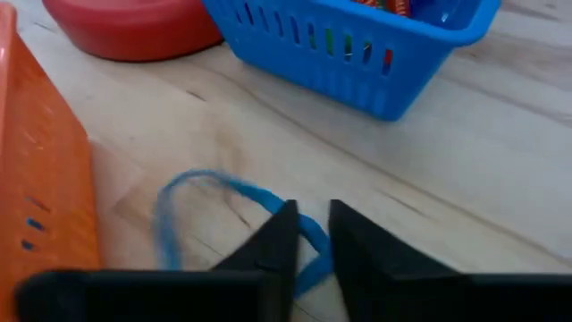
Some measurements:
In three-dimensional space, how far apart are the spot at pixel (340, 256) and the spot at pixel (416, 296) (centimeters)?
As the crow flies, the spot at pixel (340, 256) to the spot at pixel (416, 296) is 4.1 centimeters.
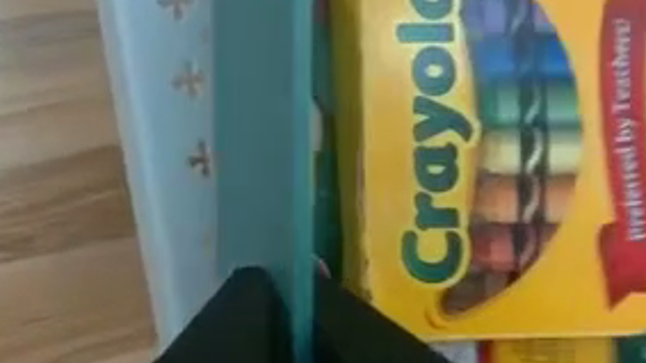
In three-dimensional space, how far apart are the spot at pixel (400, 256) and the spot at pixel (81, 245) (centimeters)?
As the crow flies, the spot at pixel (400, 256) to the spot at pixel (81, 245) is 18.4 centimeters.
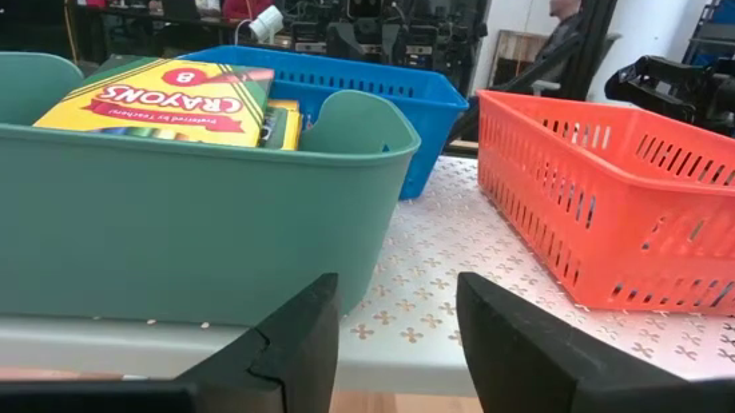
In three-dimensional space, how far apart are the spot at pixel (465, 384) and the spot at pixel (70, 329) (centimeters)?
As the crow flies, the spot at pixel (465, 384) to the spot at pixel (70, 329) is 12.5 centimeters.
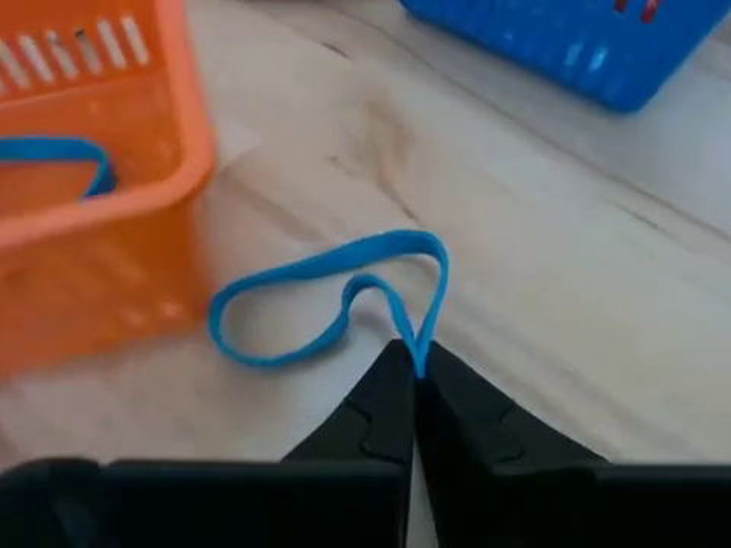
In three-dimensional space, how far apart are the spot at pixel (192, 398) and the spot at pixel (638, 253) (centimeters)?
As the crow flies, the spot at pixel (192, 398) to the spot at pixel (638, 253) is 10.6 centimeters.
